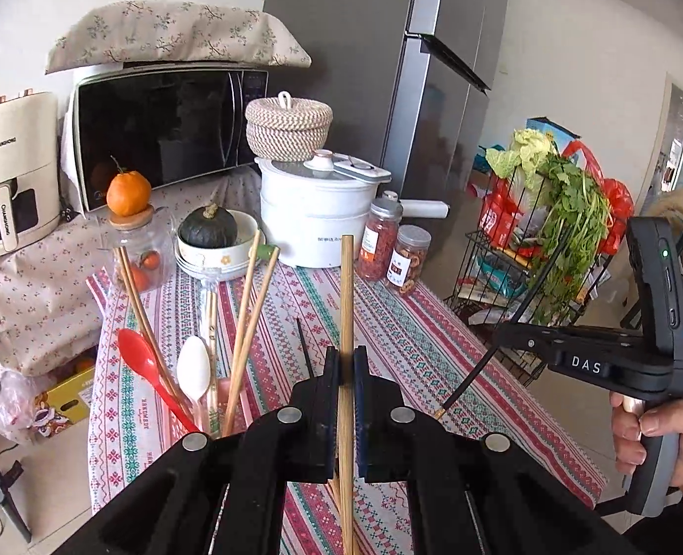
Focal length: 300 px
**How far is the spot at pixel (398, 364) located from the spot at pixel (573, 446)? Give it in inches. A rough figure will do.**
12 inches

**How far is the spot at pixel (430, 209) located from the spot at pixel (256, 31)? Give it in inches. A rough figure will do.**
23 inches

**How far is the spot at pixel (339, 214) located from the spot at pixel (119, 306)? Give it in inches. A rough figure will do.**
16 inches

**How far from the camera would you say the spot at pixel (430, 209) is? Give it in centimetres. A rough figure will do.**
67 centimetres

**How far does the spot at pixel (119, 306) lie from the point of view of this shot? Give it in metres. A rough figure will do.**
0.41 metres

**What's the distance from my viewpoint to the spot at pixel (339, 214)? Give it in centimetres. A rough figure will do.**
51 centimetres

